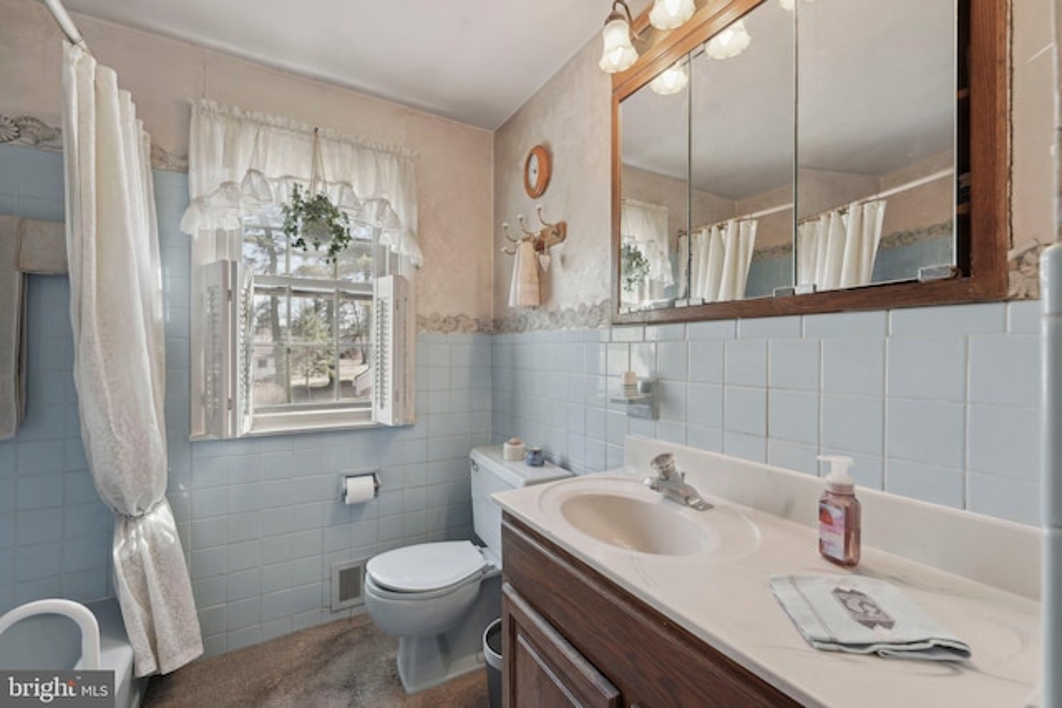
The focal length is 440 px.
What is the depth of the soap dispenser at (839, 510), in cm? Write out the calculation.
Opposite edges: (839, 455), (839, 565)
Real size ~ 19.3 cm
Size in the image = 565 - 455 = 110 px
Depth = focal length * real size / size in the image = 440 * 19.3 / 110 = 77.2 cm
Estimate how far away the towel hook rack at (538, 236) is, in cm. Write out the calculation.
Opposite edges: (502, 229), (567, 229)
Real size ~ 27.6 cm
Size in the image = 567 - 502 = 65 px
Depth = focal length * real size / size in the image = 440 * 27.6 / 65 = 186.8 cm
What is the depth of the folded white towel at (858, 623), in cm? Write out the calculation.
Opposite edges: (770, 580), (969, 658)
Real size ~ 28.9 cm
Size in the image = sqrt((969 - 770)**2 + (658 - 580)**2) = 214 px
Depth = focal length * real size / size in the image = 440 * 28.9 / 214 = 59.4 cm
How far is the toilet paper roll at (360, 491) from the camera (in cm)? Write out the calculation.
Opposite edges: (342, 488), (378, 488)
Real size ~ 15.7 cm
Size in the image = 378 - 342 = 36 px
Depth = focal length * real size / size in the image = 440 * 15.7 / 36 = 191.9 cm
